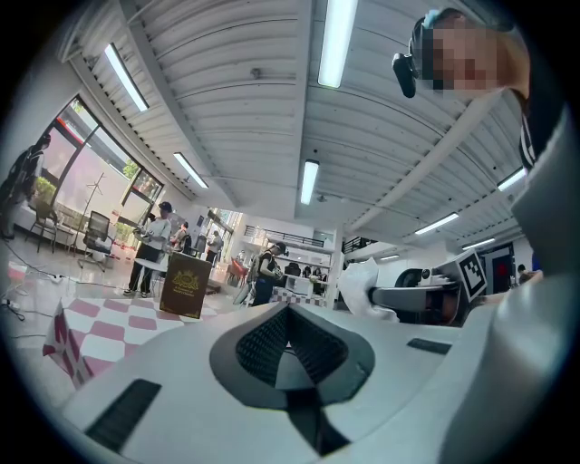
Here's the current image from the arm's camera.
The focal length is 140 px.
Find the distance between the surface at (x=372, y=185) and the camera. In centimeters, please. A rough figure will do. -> 242 centimeters.
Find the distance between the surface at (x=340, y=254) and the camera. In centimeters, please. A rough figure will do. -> Depth: 393 centimeters.
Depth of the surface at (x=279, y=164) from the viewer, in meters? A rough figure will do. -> Its depth is about 2.48 meters.
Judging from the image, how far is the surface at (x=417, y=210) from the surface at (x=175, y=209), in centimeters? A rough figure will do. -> Around 686 centimeters, point to point.
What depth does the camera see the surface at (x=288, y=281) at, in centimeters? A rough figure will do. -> It's 246 centimeters away.
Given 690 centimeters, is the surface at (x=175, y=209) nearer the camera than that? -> Yep.
